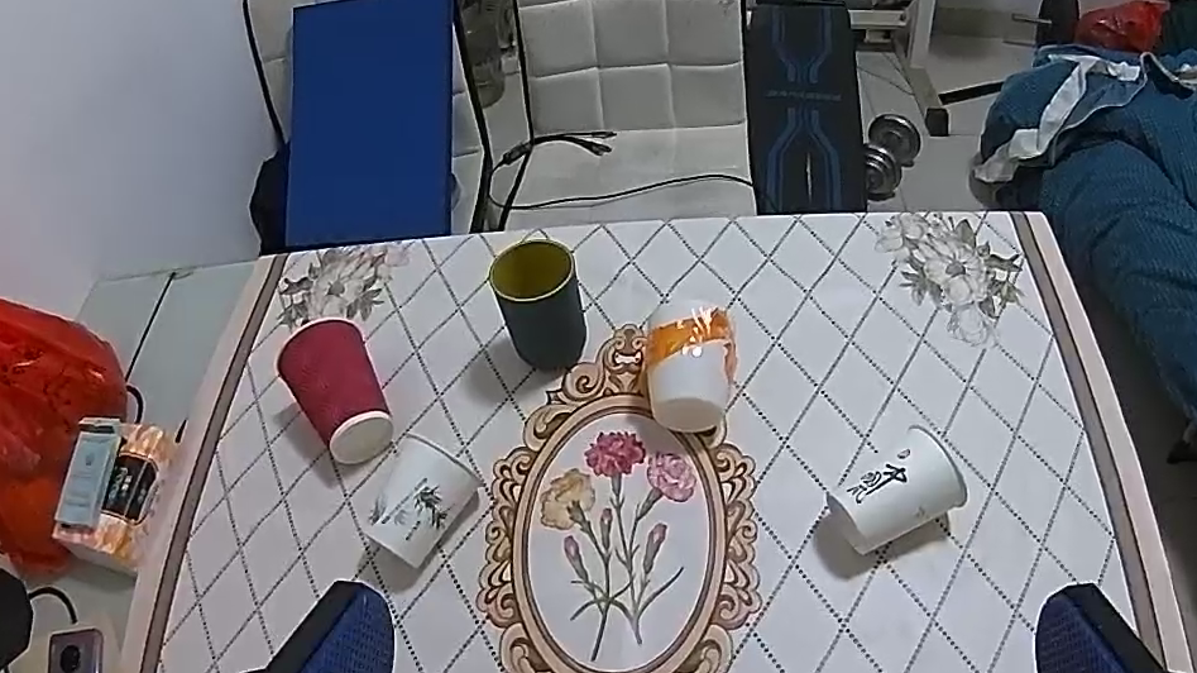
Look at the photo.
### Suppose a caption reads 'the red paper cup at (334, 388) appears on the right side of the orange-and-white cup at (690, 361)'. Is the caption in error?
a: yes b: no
a

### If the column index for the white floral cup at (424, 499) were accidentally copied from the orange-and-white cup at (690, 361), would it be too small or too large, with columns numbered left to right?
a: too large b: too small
a

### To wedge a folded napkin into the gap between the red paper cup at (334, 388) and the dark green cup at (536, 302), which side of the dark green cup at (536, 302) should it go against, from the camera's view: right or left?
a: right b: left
b

